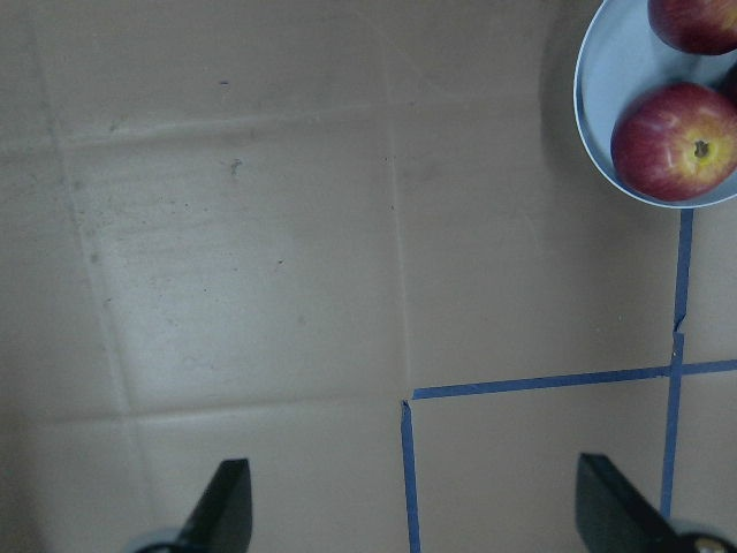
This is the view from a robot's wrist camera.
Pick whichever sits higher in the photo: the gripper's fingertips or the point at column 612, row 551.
The gripper's fingertips.

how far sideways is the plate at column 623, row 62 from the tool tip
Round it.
Right 17 cm.

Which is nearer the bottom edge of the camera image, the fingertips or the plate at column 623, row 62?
The fingertips.

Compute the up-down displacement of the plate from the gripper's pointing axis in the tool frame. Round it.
Up 19 cm.

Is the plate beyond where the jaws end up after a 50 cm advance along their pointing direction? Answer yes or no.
No.

